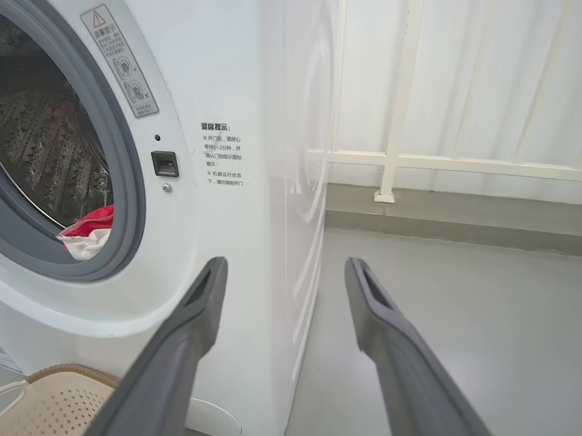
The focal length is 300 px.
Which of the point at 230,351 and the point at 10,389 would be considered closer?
the point at 230,351

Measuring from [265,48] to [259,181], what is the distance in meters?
0.087

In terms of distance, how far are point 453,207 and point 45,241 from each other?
112.1cm

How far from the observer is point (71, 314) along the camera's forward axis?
393mm

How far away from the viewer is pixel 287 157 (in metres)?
0.262

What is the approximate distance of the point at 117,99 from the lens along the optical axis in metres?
0.229

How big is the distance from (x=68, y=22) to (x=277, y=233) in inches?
9.08

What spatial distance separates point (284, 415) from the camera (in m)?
0.410

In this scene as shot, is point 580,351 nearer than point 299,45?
No

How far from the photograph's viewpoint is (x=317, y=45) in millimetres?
332

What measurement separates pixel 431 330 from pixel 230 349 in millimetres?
537

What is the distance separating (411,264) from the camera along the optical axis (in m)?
0.882

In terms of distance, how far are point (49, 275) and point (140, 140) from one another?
0.891ft

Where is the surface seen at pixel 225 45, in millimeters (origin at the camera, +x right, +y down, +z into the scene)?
(-41, -107, 178)

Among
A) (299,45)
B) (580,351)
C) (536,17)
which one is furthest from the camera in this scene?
(536,17)

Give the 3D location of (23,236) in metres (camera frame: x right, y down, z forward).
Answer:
(-0.372, 0.026, 0.382)

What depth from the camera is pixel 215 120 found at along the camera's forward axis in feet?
0.662

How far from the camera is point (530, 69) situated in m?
0.867

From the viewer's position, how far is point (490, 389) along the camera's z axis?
0.548 m

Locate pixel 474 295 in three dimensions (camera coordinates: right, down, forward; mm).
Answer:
(465, 198, 771)

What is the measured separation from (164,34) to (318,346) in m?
0.607

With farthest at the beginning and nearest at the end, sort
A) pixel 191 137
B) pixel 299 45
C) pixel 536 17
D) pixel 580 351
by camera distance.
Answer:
pixel 536 17 > pixel 580 351 > pixel 299 45 > pixel 191 137

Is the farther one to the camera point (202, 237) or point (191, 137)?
point (202, 237)
